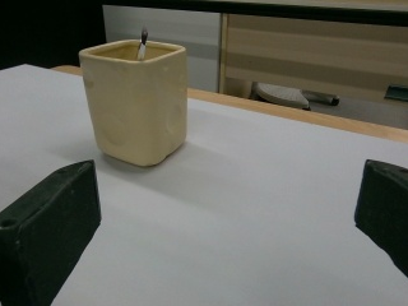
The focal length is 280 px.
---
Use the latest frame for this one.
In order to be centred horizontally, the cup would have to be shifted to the right.
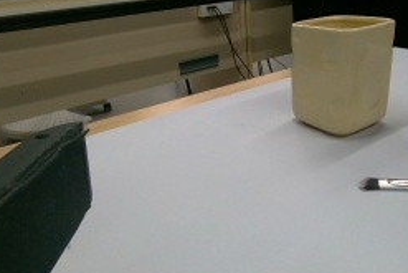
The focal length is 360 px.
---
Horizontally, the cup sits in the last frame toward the right.
